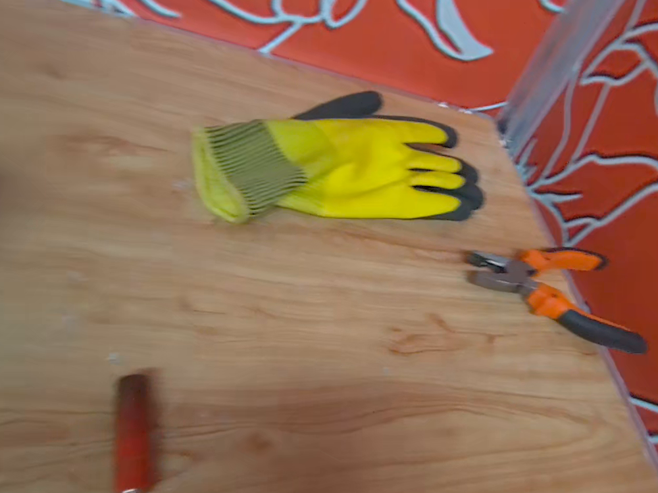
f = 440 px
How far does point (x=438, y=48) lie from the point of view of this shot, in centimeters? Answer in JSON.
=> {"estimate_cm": 52.8}
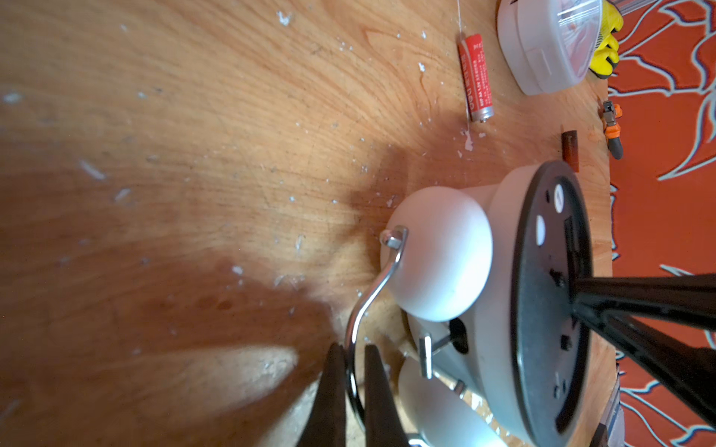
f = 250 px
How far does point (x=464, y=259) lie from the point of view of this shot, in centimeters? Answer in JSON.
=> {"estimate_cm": 8.3}
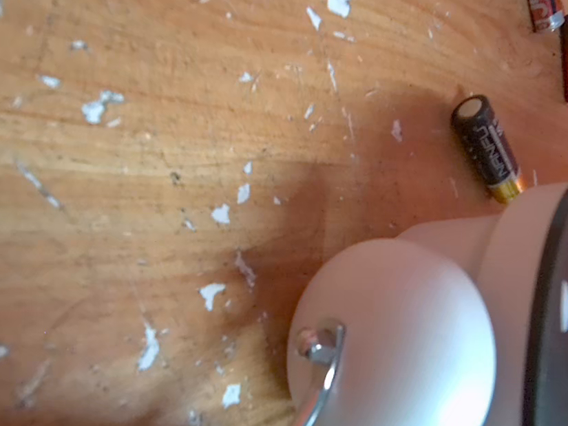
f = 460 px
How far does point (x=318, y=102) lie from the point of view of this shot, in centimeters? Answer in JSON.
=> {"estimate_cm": 13.4}
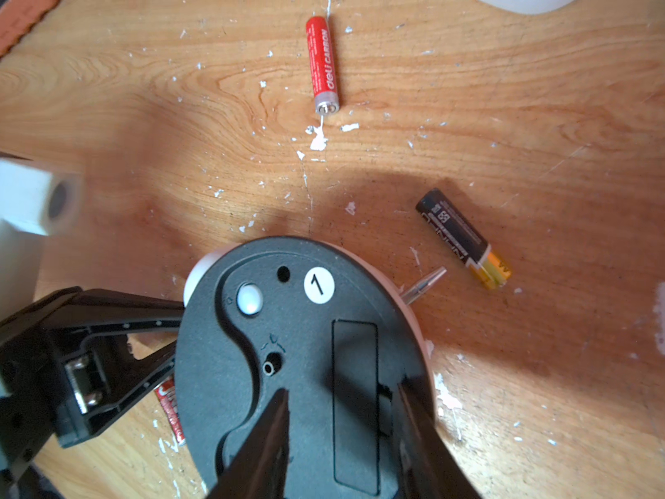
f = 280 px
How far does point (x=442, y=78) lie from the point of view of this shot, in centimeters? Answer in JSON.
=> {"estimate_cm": 13.7}
